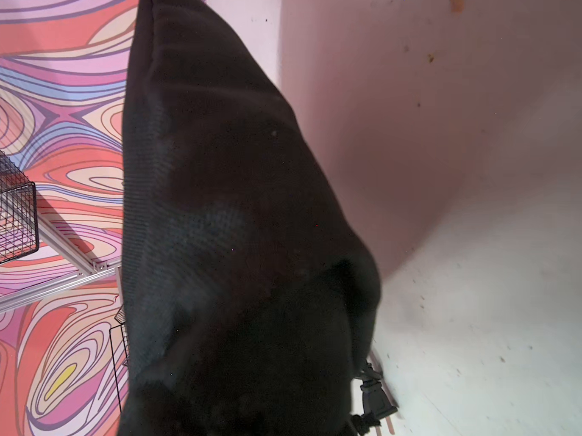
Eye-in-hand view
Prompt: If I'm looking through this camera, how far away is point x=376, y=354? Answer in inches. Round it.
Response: 10 inches

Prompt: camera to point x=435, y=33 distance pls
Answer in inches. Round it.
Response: 5 inches

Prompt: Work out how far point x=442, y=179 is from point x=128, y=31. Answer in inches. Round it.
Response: 20 inches

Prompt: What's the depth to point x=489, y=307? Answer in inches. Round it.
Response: 6 inches

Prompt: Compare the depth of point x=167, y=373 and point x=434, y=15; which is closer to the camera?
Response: point x=167, y=373

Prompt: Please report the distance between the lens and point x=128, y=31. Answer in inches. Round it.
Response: 17 inches

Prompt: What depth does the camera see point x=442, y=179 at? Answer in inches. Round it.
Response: 6 inches

